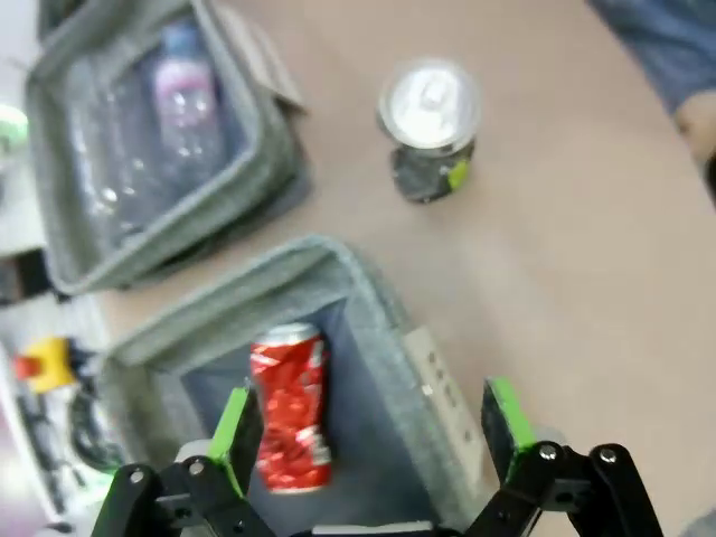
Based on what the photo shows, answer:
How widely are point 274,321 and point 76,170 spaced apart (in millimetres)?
258

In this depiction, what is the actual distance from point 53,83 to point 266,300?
0.360 meters

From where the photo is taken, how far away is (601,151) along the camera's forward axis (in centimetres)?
30.8

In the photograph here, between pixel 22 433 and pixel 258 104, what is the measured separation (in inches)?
25.63

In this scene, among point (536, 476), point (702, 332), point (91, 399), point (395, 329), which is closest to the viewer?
point (536, 476)

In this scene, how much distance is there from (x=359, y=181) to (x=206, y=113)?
0.482 feet

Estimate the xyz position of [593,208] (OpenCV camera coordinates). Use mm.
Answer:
(199, -58, 305)

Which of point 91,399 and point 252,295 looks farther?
point 91,399

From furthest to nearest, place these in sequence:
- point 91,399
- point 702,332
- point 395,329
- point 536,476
point 91,399, point 702,332, point 395,329, point 536,476

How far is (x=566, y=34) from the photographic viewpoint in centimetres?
32.3

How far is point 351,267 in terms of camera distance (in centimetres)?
24.0

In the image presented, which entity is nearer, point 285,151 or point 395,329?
point 395,329

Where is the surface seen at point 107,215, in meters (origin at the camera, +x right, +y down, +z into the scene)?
(-0.215, -0.053, 0.304)

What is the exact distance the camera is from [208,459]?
0.097m

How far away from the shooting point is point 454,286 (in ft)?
1.042

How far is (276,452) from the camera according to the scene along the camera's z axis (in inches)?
10.76

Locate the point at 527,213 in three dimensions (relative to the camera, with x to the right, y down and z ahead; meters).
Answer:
(0.138, -0.052, 0.314)

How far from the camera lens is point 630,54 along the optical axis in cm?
31.0

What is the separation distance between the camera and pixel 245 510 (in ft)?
0.265

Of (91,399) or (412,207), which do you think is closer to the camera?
(412,207)

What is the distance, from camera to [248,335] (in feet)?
1.062

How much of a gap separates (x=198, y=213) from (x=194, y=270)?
0.327ft

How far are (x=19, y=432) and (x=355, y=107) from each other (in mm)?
703
